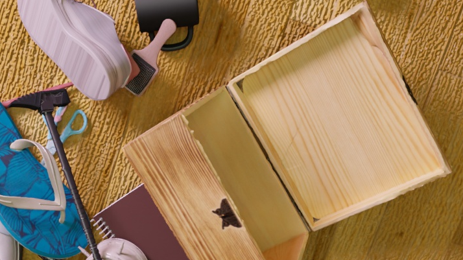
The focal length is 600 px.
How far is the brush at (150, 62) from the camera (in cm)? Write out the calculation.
Edge pixels: (166, 19), (134, 95)
Physical size parallel to the image plane ≈ 12.1 cm
Size in the image = √((166 - 134)² + (95 - 19)²) = 82 px
Distance from the camera = focal length × physical size / size in the image = 600 × 12.1 / 82 = 88.5 cm
